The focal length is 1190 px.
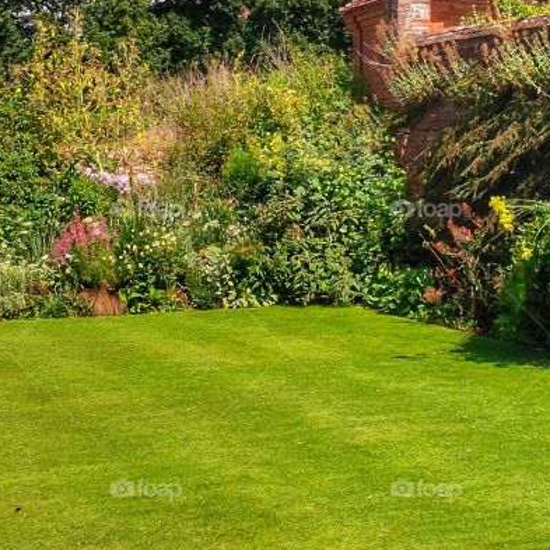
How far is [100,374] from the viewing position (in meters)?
10.7

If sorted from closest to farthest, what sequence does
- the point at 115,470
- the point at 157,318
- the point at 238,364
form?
1. the point at 115,470
2. the point at 238,364
3. the point at 157,318

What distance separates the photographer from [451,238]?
544 inches

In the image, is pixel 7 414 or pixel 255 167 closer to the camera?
pixel 7 414

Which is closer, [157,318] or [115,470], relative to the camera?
[115,470]

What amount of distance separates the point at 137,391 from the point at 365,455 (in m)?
2.96

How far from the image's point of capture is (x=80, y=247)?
15427 millimetres

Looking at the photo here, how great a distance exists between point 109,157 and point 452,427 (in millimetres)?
13230

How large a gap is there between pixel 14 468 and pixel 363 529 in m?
2.56

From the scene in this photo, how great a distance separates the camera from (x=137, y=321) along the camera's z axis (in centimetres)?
1424

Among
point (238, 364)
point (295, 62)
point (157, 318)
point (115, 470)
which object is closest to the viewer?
point (115, 470)

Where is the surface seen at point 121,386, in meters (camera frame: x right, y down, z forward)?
(-1.25, 0.91, 10.08)

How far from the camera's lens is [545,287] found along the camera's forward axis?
35.5 feet

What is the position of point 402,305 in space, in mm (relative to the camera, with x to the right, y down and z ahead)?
(1535, 368, 14254)

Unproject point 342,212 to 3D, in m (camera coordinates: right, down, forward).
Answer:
(0.88, -0.82, 15.45)

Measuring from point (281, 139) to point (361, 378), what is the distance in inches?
298

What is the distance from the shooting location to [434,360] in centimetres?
1074

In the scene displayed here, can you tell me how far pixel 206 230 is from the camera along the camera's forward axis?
15955 millimetres

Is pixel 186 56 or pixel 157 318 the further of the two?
pixel 186 56

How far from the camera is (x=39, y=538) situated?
6171 millimetres

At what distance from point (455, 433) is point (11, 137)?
421 inches

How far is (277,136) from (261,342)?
5.46 m

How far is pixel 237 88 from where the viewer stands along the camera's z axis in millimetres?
21211
